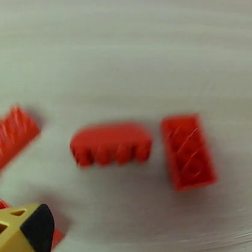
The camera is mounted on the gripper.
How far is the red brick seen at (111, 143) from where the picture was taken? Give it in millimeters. Around 185 millimeters
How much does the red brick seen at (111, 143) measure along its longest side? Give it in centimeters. Around 6.2 centimeters
